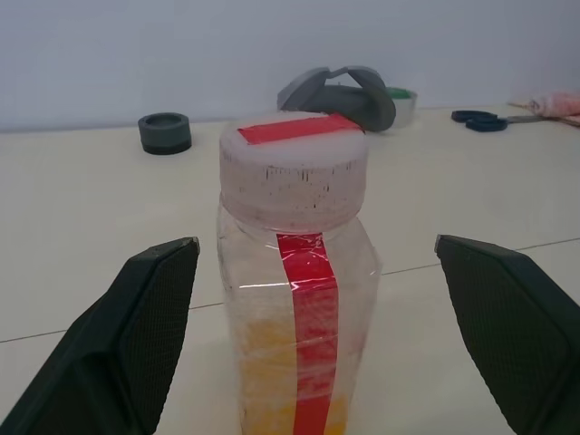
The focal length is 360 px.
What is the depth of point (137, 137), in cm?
48.8
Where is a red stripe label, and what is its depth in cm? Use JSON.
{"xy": [304, 258], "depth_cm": 8.4}
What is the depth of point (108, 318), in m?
0.06
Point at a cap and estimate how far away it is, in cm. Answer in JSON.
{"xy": [164, 131], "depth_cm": 43.4}
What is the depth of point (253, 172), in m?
0.07
